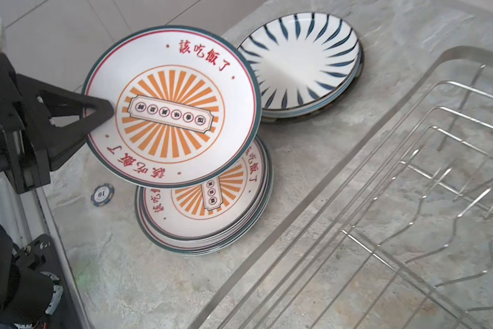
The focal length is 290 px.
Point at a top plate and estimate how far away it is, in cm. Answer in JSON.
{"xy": [174, 77], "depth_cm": 32.8}
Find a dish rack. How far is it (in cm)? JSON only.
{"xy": [474, 248], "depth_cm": 30.3}
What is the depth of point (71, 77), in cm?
53.4
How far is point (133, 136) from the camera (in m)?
0.310
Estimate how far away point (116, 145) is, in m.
0.302
